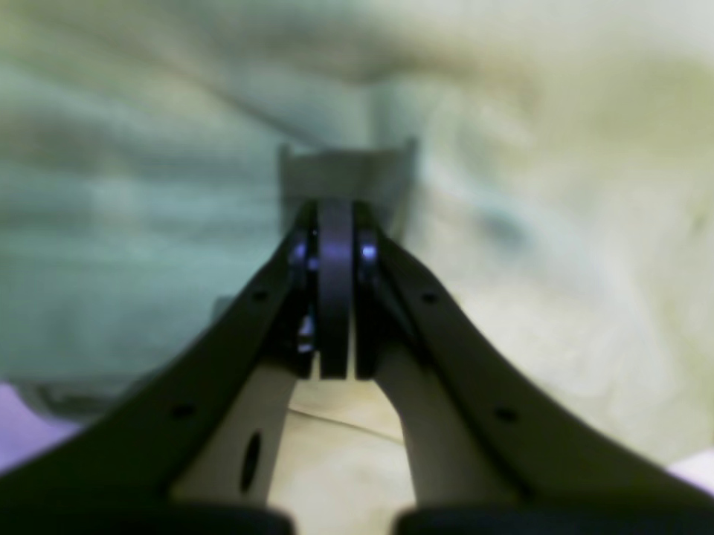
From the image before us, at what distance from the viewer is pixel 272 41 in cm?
10.3

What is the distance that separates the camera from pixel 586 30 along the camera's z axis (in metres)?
0.108

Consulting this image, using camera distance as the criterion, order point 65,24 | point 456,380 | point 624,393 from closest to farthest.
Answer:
point 456,380, point 65,24, point 624,393

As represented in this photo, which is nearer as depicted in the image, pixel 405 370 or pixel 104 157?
pixel 405 370

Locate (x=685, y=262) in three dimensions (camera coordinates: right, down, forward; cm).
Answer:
(10.6, -0.2, 13.4)

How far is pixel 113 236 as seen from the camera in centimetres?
11.8

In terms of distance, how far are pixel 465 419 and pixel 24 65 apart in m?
0.131

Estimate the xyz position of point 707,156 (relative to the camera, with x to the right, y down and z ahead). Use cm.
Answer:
(10.3, -3.3, 12.2)

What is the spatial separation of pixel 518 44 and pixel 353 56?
43 mm

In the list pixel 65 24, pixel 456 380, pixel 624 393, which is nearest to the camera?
pixel 456 380

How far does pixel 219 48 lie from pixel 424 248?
7.8cm

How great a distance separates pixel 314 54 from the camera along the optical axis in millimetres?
105

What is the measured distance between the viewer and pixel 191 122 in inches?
4.26

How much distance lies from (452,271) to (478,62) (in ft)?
0.195

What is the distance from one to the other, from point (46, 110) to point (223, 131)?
0.046m

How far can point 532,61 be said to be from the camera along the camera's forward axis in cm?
10.9

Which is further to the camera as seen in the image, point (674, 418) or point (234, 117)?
point (674, 418)

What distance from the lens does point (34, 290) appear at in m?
0.122

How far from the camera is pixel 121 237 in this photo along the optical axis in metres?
0.118

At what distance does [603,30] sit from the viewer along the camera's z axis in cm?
10.8

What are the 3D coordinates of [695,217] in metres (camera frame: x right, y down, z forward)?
(0.104, -0.016, 0.129)

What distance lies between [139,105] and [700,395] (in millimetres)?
211

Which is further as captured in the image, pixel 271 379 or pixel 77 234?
pixel 77 234
